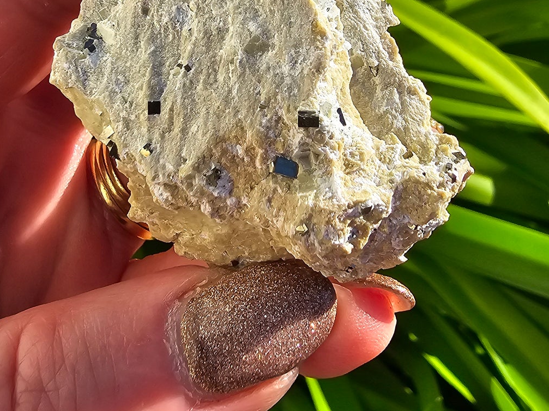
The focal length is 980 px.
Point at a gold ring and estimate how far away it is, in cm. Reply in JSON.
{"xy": [113, 188], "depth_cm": 10.4}
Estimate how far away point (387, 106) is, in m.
0.078
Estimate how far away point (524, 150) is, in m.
0.126
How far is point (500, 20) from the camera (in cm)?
13.0
